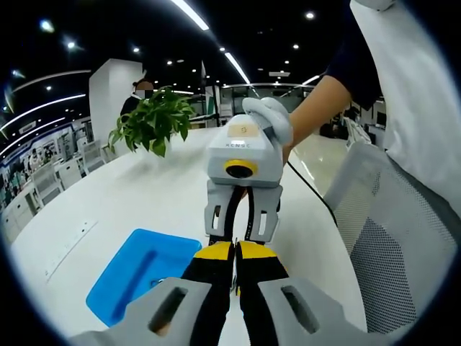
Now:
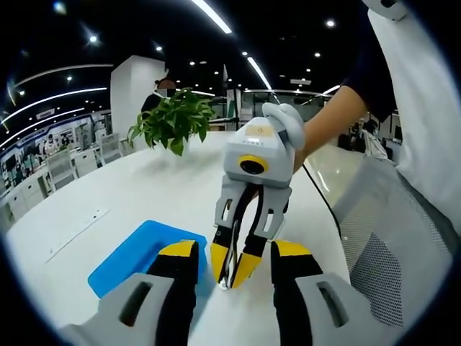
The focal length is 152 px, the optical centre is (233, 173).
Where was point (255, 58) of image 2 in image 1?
[233, 53]
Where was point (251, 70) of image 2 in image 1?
[228, 65]
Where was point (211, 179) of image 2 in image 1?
[195, 179]
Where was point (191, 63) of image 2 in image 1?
[169, 63]
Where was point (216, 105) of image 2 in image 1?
[195, 103]
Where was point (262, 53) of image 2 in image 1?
[240, 48]
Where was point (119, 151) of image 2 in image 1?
[101, 158]
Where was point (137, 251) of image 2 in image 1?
[130, 263]
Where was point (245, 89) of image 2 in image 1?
[224, 85]
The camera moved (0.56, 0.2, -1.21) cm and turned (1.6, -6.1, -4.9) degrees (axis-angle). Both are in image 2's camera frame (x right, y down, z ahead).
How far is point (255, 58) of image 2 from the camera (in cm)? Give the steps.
In image 1: (233, 53)
Lens distortion: too large to triangulate
Estimated depth ≈ 333.9 cm
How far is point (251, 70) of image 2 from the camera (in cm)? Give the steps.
In image 1: (228, 65)
Lens distortion: too large to triangulate
Estimated depth ≈ 408.3 cm
